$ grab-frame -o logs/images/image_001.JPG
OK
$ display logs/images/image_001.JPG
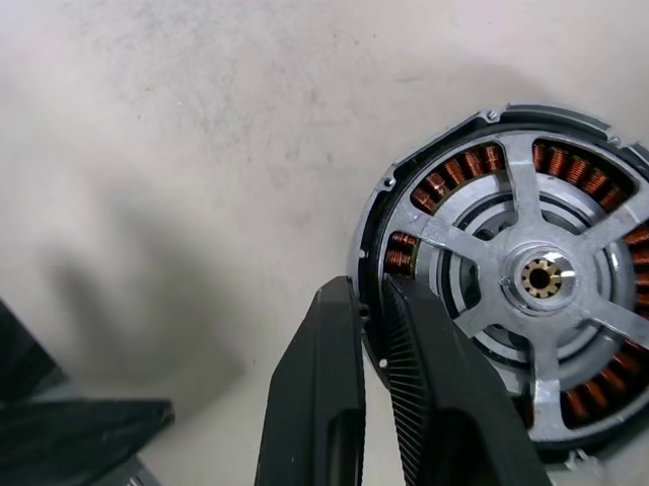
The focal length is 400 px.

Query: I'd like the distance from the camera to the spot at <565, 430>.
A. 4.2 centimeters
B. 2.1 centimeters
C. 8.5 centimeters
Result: C
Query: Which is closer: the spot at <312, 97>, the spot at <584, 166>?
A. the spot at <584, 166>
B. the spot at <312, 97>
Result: A
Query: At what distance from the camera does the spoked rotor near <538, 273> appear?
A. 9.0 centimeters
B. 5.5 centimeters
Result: A
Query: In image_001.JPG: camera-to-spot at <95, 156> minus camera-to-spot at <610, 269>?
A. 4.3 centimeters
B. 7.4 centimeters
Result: B
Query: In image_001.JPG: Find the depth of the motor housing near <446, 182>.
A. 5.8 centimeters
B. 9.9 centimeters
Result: B
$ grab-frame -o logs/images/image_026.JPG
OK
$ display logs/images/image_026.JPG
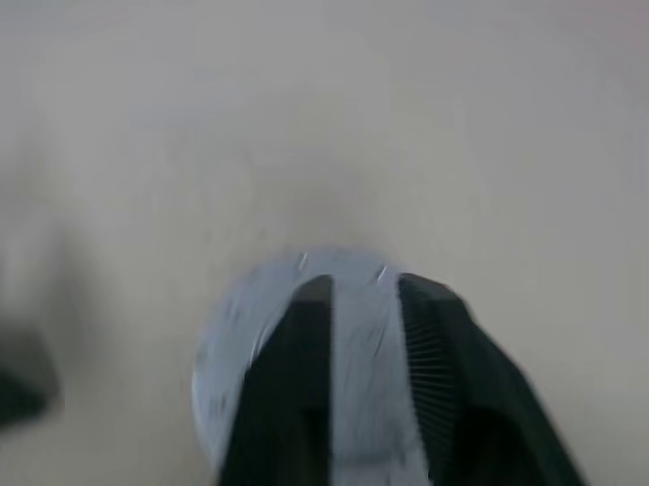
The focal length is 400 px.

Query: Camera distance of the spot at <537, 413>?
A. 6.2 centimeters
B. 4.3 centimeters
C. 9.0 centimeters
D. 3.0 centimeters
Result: A
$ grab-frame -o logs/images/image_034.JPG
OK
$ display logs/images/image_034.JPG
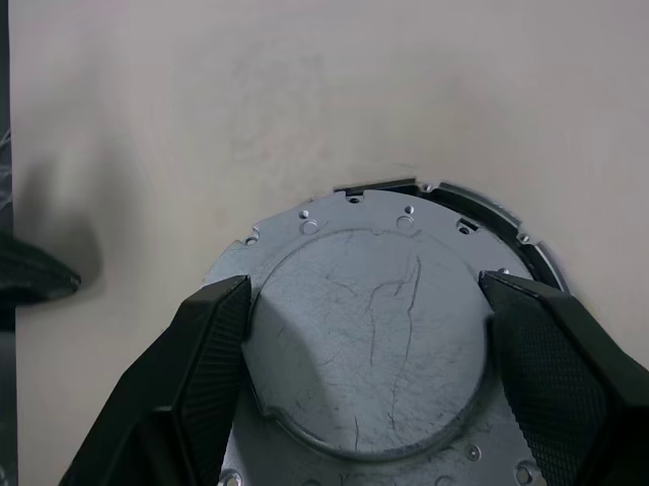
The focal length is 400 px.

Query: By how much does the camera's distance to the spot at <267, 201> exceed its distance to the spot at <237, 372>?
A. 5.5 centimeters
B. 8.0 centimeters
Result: B
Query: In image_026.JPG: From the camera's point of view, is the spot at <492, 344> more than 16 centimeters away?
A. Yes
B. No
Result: B
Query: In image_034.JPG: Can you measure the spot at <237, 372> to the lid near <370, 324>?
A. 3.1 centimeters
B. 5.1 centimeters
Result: A
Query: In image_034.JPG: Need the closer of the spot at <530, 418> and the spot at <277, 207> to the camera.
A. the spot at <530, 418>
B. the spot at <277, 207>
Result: A
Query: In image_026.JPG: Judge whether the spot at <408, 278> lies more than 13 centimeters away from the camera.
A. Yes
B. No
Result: B
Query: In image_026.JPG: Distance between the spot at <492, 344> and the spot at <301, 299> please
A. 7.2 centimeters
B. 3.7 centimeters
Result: B
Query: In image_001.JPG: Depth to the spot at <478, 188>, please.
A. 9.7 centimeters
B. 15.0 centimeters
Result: A
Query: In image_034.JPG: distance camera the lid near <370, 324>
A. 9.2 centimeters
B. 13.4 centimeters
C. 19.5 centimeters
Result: A
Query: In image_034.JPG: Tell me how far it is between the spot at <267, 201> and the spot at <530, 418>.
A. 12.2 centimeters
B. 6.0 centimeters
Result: A
